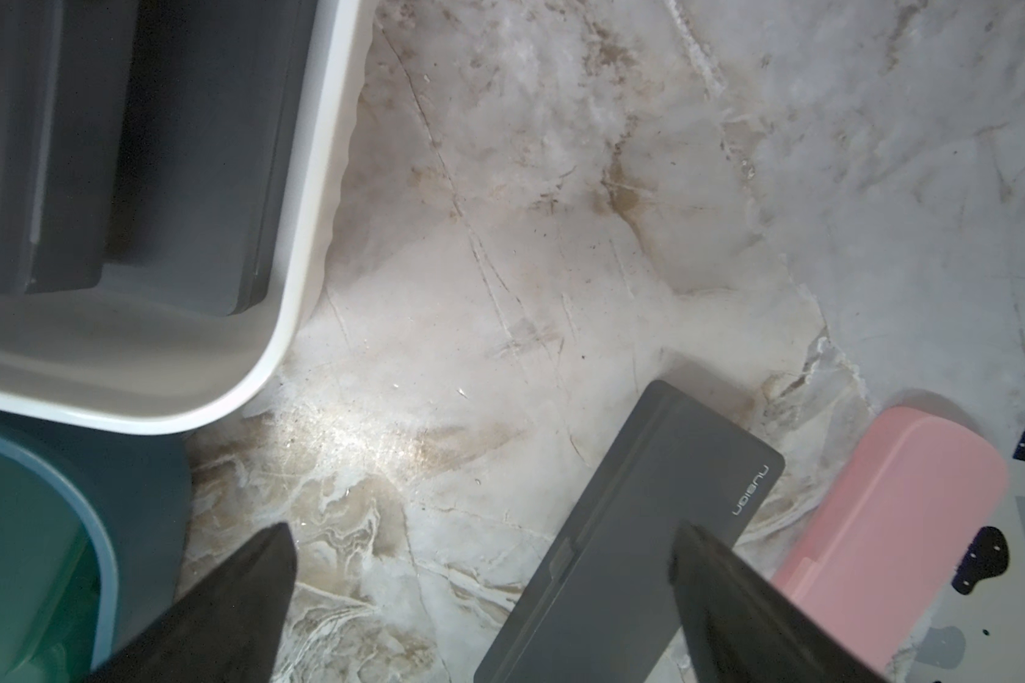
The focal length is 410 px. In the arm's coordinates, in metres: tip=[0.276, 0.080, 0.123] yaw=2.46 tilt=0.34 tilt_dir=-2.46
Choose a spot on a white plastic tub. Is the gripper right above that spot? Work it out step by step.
White plastic tub: at (11, 364)
Going straight down, the gripper lands at: (471, 391)
Error right in the image ≈ -0.162 m
Error up in the image ≈ 0.028 m
Image right, in the arm's axes = (cos(yaw), sin(yaw)) = (cos(2.46), sin(2.46)) = (-0.777, 0.630)
Image up, in the arm's axes = (-sin(yaw), cos(yaw)) = (-0.630, -0.777)
Move = error right · image right + error up · image up = -0.162 · (-0.777, 0.630) + 0.028 · (-0.630, -0.777) = (0.108, -0.124) m
Goal = tip + move = (0.276, 0.080) + (0.108, -0.124) = (0.384, -0.044) m
Length of the move = √(0.108² + (-0.124)²) = 0.164 m
Lined up (within 0.02 m)? 0.164 ≥ 0.02, so no
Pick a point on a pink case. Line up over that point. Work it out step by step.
Pink case: at (918, 488)
Going straight down, the gripper lands at: (471, 391)
Error right in the image ≈ 0.239 m
Error up in the image ≈ -0.051 m
Image right, in the arm's axes = (cos(yaw), sin(yaw)) = (cos(2.46), sin(2.46)) = (-0.777, 0.630)
Image up, in the arm's axes = (-sin(yaw), cos(yaw)) = (-0.630, -0.777)
Move = error right · image right + error up · image up = 0.239 · (-0.777, 0.630) + (-0.051) · (-0.630, -0.777) = (-0.154, 0.190) m
Goal = tip + move = (0.276, 0.080) + (-0.154, 0.190) = (0.122, 0.270) m
Length of the move = √((-0.154)² + 0.190²) = 0.245 m
Lined up to begin with (within 0.02 m)? 0.245 ≥ 0.02, so no
